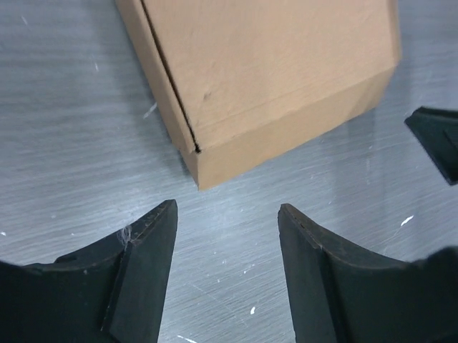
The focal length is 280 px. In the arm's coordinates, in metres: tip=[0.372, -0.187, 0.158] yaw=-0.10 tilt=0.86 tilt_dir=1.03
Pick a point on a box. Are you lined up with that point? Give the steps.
Box: at (252, 78)
Spot straight below the gripper: (162, 173)
Error right in the image ≈ 0.060 m
Error up in the image ≈ 0.084 m
Image right, in the arm's axes = (cos(yaw), sin(yaw)) = (cos(-0.10), sin(-0.10)) = (0.995, -0.100)
Image up, in the arm's axes = (-sin(yaw), cos(yaw)) = (0.100, 0.995)
Move = error right × image right + error up × image up = 0.060 × (0.995, -0.100) + 0.084 × (0.100, 0.995) = (0.068, 0.078) m
Goal = tip + move = (0.372, -0.187) + (0.068, 0.078) = (0.440, -0.109) m
Distance to move = √(0.068² + 0.078²) = 0.103 m
Lined up (within 0.02 m)? 0.103 ≥ 0.02, so no
